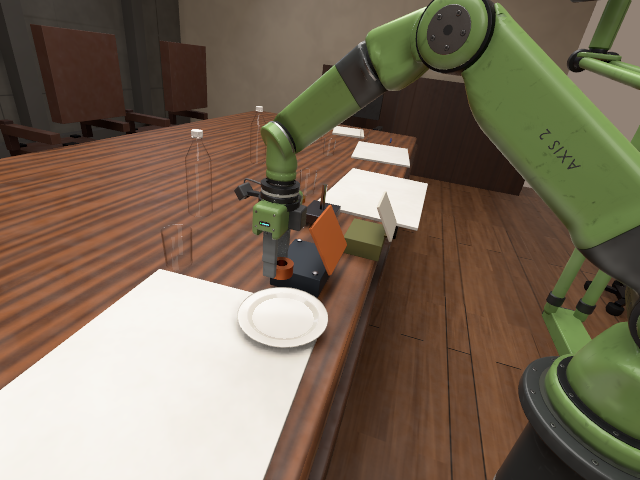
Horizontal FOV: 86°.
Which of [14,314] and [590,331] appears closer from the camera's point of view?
[14,314]

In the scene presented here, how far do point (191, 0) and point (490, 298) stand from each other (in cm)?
518.6

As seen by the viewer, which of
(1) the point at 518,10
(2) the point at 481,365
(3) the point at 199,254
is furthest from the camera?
(1) the point at 518,10

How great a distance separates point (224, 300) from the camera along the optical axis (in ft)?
2.37

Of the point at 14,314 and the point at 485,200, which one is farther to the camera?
the point at 485,200

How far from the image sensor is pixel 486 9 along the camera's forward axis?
30.5cm

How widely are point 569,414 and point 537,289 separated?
244.4 cm

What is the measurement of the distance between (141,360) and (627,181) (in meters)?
0.66

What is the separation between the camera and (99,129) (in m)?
3.94

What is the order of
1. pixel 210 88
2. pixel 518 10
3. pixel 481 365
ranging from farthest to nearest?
pixel 210 88 > pixel 518 10 > pixel 481 365

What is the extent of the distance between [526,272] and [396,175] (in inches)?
61.32

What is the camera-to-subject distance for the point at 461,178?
4553 millimetres

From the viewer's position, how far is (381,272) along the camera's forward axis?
3.400 feet

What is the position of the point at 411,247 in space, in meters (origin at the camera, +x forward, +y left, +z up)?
(2.771, -0.735, -0.060)

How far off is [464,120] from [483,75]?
4467 mm

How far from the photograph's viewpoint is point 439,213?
139.08 inches

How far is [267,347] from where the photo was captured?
0.62m

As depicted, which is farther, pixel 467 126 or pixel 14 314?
pixel 467 126

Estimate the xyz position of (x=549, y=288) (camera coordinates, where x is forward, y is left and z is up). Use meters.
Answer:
(2.453, -1.633, -0.345)

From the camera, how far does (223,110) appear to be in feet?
16.95

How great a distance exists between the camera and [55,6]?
3.27 meters

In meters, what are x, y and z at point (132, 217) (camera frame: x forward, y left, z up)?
(1.030, 0.560, 0.067)

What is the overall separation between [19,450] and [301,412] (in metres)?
0.36
